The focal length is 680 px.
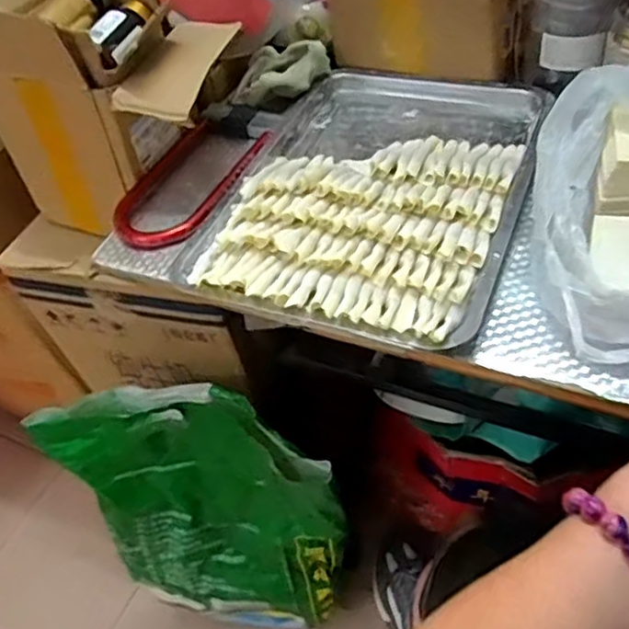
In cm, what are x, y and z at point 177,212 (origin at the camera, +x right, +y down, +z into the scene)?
(-14.8, -11.2, 73.8)

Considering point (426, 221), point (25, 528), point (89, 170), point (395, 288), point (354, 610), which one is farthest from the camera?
point (25, 528)

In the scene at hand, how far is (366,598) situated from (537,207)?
833 millimetres

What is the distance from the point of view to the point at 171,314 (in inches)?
31.65

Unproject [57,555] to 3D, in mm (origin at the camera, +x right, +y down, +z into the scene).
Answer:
(-470, 439, 1311)

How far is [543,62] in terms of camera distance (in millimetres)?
748

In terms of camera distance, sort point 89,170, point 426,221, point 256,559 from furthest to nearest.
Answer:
point 256,559
point 89,170
point 426,221

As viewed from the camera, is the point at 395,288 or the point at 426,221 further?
the point at 426,221

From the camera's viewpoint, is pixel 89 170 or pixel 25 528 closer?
pixel 89 170

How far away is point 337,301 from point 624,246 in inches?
9.06

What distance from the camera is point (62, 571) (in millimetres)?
1292

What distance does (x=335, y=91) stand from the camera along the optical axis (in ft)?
2.793

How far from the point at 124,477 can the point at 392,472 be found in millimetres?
452

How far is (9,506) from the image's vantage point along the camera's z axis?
1397 millimetres

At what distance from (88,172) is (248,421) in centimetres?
33.9

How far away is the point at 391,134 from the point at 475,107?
0.112 meters

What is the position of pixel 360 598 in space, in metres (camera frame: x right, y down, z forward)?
(0.080, 0.474, 1.185)

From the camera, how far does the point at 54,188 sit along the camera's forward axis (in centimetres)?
83.0

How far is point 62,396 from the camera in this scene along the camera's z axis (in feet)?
3.811

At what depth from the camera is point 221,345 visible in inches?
31.94

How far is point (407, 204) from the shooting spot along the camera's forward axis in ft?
2.056

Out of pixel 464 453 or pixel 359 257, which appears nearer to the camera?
pixel 359 257

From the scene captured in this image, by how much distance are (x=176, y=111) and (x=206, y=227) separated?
116 mm
